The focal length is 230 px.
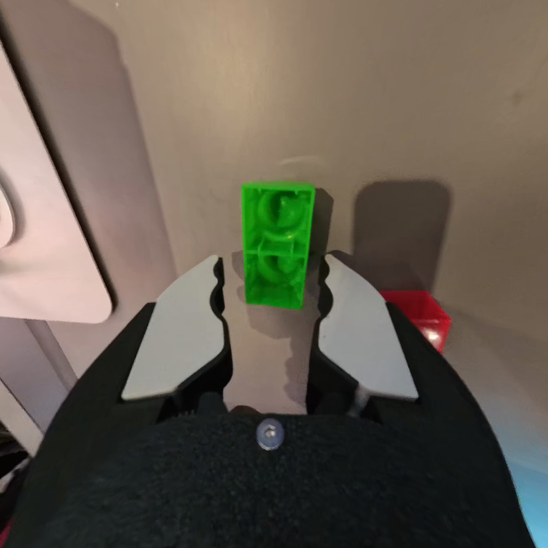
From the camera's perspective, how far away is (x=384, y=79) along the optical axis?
0.348 feet

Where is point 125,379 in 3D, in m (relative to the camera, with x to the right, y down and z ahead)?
(-0.041, 0.029, 0.063)

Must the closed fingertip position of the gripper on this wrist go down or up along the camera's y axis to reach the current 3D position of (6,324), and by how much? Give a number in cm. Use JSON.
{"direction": "down", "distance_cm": 6.0}

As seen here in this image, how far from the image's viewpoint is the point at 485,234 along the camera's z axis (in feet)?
0.427

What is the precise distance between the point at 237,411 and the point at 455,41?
1.003 feet

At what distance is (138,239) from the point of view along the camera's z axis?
6.48 inches

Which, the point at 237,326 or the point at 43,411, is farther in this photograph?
the point at 43,411

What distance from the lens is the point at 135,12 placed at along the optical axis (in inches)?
4.23

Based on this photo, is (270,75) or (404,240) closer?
(270,75)

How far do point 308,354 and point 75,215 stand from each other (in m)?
0.204

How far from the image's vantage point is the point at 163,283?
0.180 metres

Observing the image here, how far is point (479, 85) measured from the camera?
102 mm

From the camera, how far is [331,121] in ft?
0.382

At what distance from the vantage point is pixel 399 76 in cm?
10.5

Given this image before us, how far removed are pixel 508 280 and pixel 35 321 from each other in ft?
1.266

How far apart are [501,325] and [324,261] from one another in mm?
138

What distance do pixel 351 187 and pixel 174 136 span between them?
0.104m

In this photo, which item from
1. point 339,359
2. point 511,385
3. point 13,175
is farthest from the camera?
point 511,385

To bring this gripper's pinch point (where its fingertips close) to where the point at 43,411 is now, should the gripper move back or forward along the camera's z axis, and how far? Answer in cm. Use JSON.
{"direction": "forward", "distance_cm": 16.4}

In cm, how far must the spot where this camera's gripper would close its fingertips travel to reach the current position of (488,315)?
14.9

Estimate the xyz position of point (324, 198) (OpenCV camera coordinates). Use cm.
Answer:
(3.0, -4.4, 13.4)

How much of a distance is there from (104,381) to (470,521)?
0.084 m

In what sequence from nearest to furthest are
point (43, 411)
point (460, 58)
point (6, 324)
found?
1. point (460, 58)
2. point (6, 324)
3. point (43, 411)

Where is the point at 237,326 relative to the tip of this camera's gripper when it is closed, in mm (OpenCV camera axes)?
(-29, 52, 46)

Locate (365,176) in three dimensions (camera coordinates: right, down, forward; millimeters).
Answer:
(50, -53, 126)

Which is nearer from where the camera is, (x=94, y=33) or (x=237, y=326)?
(x=94, y=33)

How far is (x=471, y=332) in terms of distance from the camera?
16.1 centimetres
